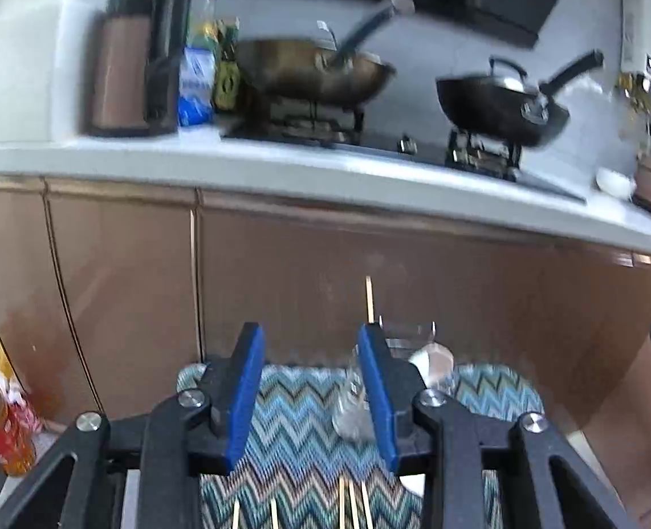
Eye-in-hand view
At what distance from the camera does pixel column 144, row 297 appear?
Answer:
19.3 inches
Which is farther from the spot the photo was taken from, pixel column 374, row 243 or pixel column 486, row 353?
Answer:
pixel column 486, row 353
From the camera, how far is pixel column 601, row 143?
Answer:
39.0 inches
Pixel column 43, row 194 further away than pixel column 514, row 387?
Answer:
no
From where this photo was taken, how far away is pixel column 590, row 344?
Answer:
25.6 inches
how far apart pixel column 590, row 344 and pixel column 486, row 353
Answer:
13.3 inches
